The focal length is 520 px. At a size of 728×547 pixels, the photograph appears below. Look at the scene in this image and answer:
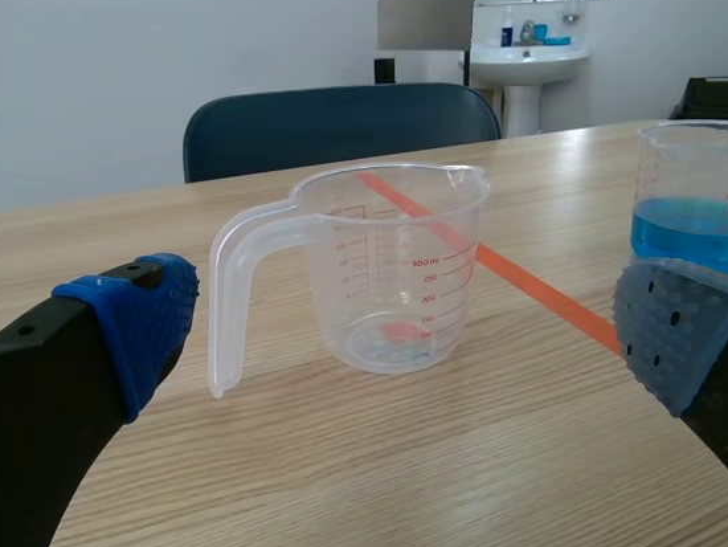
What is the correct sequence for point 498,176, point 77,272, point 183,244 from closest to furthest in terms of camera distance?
point 77,272 → point 183,244 → point 498,176

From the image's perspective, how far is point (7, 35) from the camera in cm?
87.8

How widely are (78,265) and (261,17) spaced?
1.006 metres

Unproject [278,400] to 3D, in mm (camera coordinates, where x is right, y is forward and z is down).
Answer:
(-40, 243, 60)

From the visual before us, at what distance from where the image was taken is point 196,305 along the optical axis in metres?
0.333

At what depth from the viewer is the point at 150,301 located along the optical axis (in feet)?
0.307

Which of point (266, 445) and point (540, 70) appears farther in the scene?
point (540, 70)

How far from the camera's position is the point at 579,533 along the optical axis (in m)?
0.174

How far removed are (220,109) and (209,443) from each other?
1.802ft

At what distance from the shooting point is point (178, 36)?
3.543 feet

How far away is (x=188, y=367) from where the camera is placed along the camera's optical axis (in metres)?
0.270

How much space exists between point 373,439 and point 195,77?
1093mm

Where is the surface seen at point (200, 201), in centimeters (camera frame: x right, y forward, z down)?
(-16.6, 52.8, -7.3)

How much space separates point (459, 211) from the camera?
214 millimetres

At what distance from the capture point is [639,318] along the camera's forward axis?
0.097 meters

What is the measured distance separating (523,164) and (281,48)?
86.1 cm

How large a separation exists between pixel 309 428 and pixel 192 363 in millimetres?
84

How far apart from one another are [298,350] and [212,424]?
66 mm

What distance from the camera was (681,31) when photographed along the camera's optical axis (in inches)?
87.82

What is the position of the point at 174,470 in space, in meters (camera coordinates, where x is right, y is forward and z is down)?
(-0.076, 0.205, 0.079)

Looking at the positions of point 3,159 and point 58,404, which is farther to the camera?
point 3,159

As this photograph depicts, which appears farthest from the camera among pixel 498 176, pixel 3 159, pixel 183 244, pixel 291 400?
pixel 3 159

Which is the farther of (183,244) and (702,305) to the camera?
(183,244)
